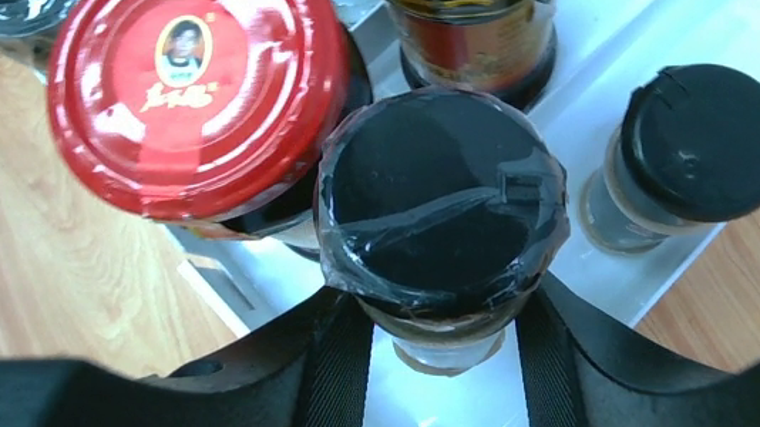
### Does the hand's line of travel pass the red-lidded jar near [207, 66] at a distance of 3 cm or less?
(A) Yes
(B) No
B

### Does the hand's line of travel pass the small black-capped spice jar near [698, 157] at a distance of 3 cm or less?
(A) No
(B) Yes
A

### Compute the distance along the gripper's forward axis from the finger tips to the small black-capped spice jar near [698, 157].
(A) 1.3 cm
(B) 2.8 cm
A

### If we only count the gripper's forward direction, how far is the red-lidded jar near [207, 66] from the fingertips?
1.3 cm

